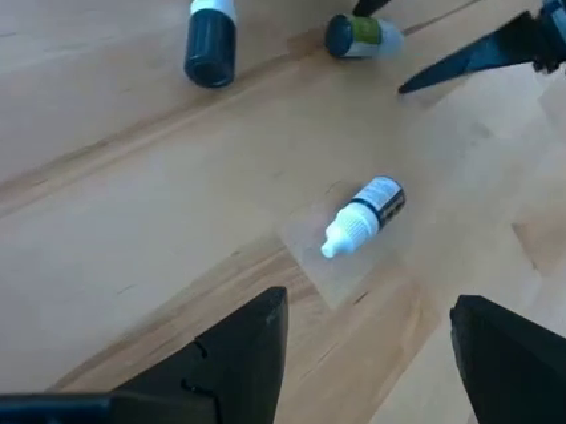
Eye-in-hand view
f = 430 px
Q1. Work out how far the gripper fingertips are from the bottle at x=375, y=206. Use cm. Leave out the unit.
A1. 8.7

